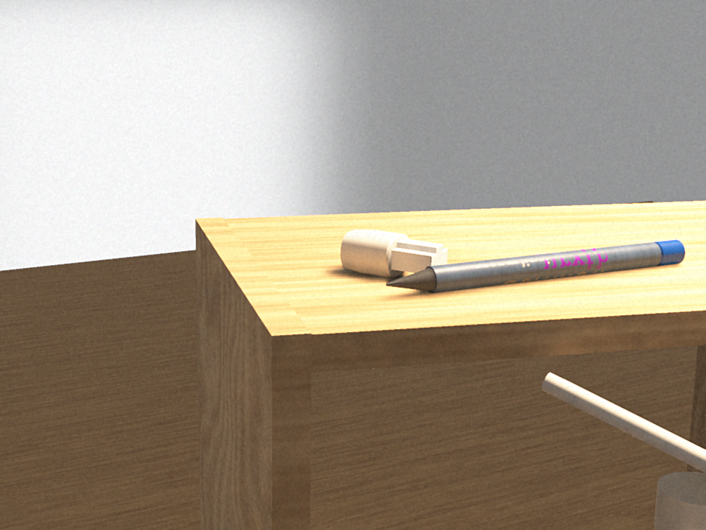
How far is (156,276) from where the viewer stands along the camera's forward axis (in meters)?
4.788

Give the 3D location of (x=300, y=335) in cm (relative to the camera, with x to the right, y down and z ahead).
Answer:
(-1.5, 2.0, 32.9)

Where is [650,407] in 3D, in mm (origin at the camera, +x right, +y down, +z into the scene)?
(855, 409, 3391)

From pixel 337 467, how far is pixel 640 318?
103.66 inches

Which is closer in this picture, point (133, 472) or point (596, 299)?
point (596, 299)

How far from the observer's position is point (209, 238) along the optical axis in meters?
0.447

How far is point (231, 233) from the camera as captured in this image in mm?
457

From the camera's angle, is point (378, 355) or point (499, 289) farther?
point (499, 289)

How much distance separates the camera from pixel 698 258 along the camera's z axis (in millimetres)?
429

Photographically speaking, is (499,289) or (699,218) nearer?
(499,289)

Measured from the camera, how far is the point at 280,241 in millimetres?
446

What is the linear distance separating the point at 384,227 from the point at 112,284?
4289 millimetres

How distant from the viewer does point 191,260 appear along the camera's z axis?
505.8cm

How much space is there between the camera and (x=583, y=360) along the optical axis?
3805 millimetres

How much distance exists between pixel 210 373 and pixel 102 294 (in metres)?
4.141

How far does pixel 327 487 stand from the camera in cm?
282.5

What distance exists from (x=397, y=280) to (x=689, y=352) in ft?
12.158

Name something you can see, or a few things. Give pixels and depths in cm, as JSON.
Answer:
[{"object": "plug", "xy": [388, 253], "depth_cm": 38.8}]
